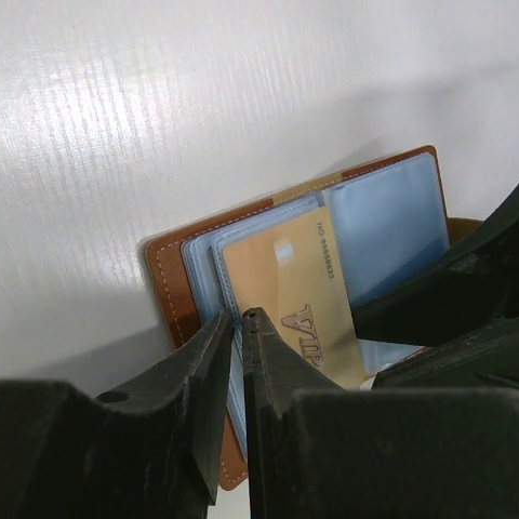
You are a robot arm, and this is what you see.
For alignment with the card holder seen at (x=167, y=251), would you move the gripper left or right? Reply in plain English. My answer: left.
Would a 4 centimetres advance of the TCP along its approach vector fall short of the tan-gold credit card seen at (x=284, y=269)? Nope
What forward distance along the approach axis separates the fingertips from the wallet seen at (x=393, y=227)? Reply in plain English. The wallet seen at (x=393, y=227) is 5.7 centimetres ahead.
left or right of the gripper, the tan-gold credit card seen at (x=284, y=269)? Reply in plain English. That's right.
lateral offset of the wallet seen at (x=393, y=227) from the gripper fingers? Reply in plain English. Something like 7.2 centimetres to the right.
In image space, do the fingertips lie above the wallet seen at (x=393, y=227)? Nope.
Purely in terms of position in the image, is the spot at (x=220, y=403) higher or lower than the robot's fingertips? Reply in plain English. The spot at (x=220, y=403) is lower in the image.
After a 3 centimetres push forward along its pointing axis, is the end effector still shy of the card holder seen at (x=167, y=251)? Nope
